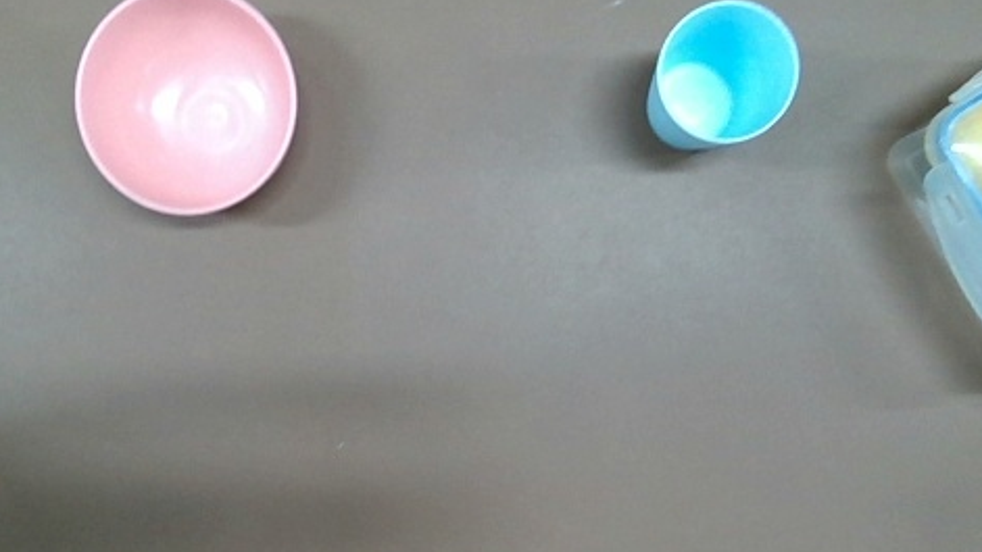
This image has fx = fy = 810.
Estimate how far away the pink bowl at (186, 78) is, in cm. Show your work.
Real span ≈ 13.1 cm
Opposite edges: (76, 98), (295, 98)
Span in the image = 295 - 76 = 219 px
Distance = focal length · real span / span in the image = 810 · 13.1 / 219 = 48.5 cm
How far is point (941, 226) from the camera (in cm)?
48.0
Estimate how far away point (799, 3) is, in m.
0.501
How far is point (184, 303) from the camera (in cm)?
54.0
